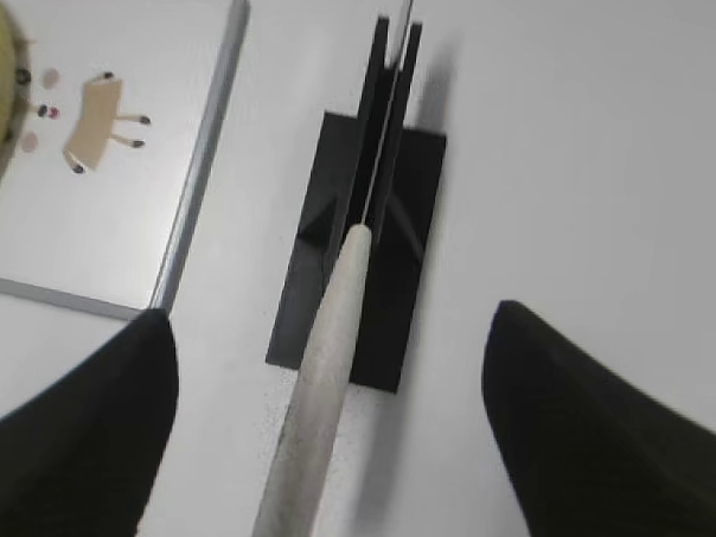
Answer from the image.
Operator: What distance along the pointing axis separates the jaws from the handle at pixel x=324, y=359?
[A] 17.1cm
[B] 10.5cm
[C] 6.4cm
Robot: [C] 6.4cm
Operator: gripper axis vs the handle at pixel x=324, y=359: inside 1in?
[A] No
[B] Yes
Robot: [A] No
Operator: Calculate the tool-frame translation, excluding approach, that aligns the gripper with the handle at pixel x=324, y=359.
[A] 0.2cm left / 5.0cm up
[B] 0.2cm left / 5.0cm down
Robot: [B] 0.2cm left / 5.0cm down
